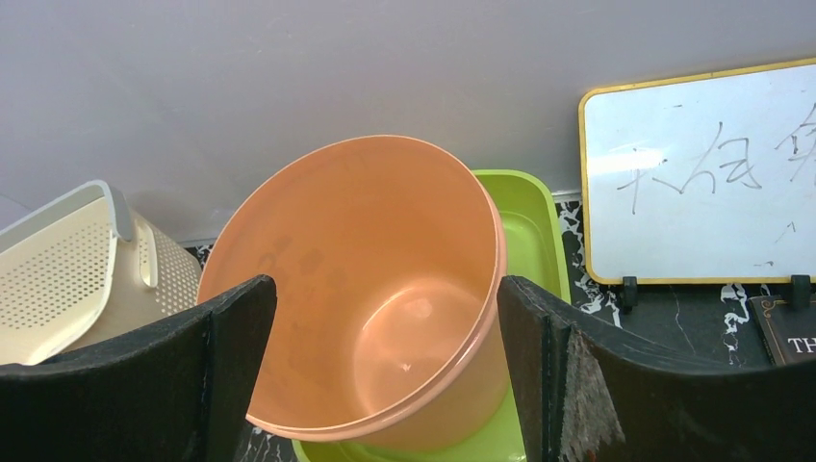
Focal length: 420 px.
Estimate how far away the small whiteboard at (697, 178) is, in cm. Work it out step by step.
True span ≈ 20.9 cm
Edge pixels: (697, 76), (699, 282)
Span in the image = √((699 - 697)² + (282 - 76)²) = 206 px
Distance from the camera = focal length · true span / span in the image = 420 · 20.9 / 206 = 42.6 cm
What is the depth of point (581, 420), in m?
0.08
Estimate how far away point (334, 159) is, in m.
0.37
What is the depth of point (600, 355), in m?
0.08
